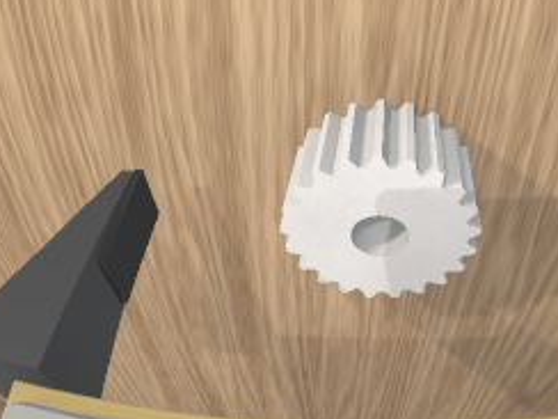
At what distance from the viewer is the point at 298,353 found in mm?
211

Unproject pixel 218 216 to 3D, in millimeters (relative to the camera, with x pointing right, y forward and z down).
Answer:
(-19, 163, 2)

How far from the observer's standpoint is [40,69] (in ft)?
0.455

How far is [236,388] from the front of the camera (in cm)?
24.4

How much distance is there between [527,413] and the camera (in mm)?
226

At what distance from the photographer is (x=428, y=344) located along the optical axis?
193mm

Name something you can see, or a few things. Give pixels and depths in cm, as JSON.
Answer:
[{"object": "gear", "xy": [380, 191], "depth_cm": 11.4}]

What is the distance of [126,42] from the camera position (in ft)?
0.417

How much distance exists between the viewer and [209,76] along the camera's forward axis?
0.425ft

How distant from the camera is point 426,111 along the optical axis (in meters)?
0.124
